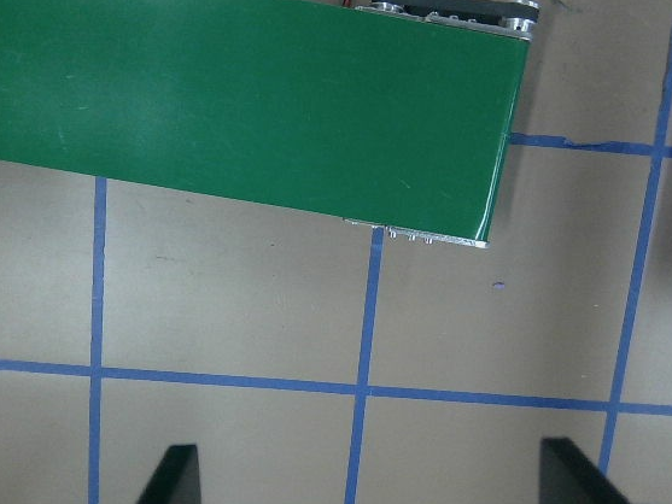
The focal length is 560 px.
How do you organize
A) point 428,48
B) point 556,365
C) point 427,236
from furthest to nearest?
point 556,365 > point 427,236 > point 428,48

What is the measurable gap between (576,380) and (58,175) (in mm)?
504

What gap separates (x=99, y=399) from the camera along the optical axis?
51.6 centimetres

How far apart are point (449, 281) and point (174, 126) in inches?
10.64

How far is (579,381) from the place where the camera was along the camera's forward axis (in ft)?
1.73

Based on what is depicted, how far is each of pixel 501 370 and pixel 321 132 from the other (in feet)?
0.92

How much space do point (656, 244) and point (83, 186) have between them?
0.51 meters

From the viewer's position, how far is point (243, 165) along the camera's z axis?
0.41m

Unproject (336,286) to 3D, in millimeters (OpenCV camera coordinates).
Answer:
(0, 31, 504)

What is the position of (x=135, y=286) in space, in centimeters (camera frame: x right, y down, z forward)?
(-18.0, 3.1, 49.8)

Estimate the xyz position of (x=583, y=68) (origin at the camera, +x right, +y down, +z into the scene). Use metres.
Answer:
(0.212, -0.158, 0.477)

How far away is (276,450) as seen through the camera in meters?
0.53

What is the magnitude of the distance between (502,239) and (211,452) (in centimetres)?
33.5

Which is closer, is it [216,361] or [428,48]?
[428,48]

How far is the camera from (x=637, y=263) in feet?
1.67

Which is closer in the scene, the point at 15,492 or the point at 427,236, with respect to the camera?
the point at 427,236

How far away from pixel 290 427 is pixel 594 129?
0.38 metres

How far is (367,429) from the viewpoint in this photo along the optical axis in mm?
529

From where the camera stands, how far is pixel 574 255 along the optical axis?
50.5cm

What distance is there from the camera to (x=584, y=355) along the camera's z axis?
522mm

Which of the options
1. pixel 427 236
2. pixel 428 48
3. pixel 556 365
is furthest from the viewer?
pixel 556 365

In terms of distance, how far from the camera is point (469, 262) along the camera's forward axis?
0.50 metres

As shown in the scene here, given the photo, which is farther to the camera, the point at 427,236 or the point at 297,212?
the point at 297,212
